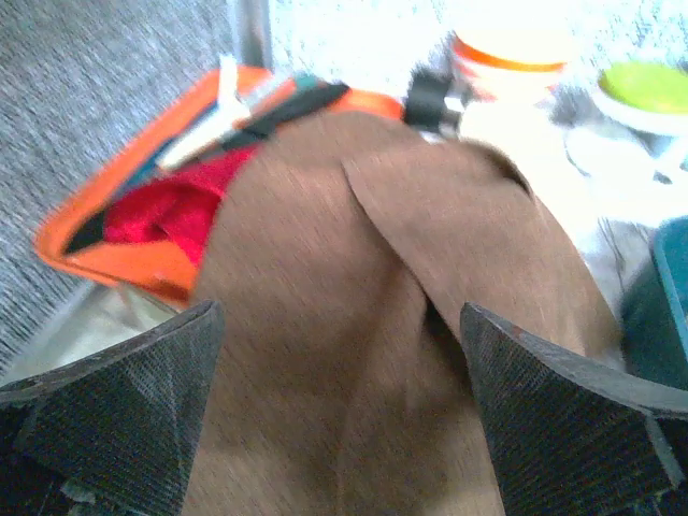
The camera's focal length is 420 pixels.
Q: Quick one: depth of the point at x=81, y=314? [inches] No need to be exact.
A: 10 in
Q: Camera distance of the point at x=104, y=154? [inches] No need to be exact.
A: 13 in
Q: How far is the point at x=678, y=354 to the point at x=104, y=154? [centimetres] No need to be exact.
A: 41 cm
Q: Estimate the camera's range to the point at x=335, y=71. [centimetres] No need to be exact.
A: 52 cm
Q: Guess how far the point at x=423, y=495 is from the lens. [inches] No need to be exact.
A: 7 in
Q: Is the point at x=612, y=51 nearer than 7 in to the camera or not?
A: No
